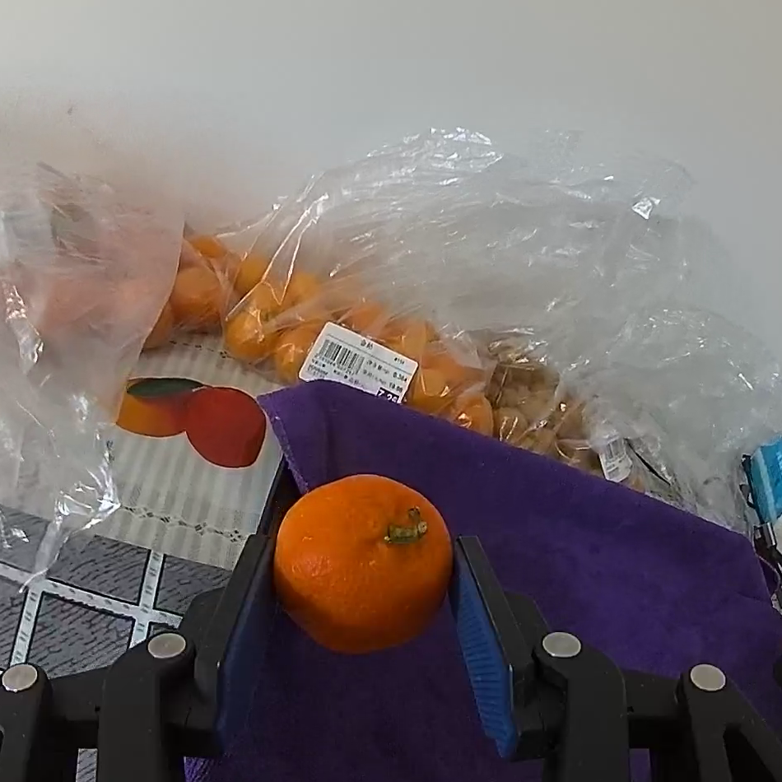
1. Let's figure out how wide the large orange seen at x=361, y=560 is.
4 cm
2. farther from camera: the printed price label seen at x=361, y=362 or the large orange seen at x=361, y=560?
The printed price label
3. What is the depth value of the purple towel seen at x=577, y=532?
26 cm
